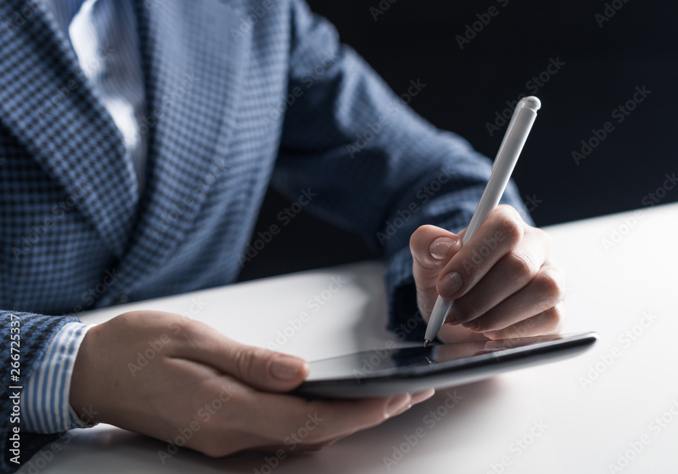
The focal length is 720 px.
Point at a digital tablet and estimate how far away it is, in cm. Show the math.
Position in the image: (434, 365)
Opposite edges: (293, 391), (594, 342)
Size in the image = √((594 - 293)² + (391 - 342)²) = 305 px
True size ≈ 15.3 cm
Distance from the camera = focal length · true size / size in the image = 720 · 15.3 / 305 = 36.1 cm
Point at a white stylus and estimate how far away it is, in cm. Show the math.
Position in the image: (491, 191)
Opposite edges: (424, 345), (531, 95)
Size in the image = √((531 - 424)² + (345 - 95)²) = 272 px
True size ≈ 15.6 cm
Distance from the camera = focal length · true size / size in the image = 720 · 15.6 / 272 = 41.3 cm
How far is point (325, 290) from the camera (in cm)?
60.7
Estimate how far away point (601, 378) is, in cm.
47.6
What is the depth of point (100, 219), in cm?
56.7
